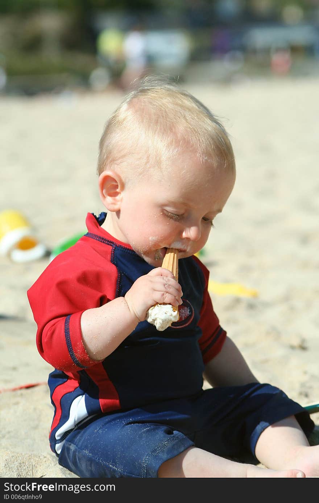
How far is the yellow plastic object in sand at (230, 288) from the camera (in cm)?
698.8
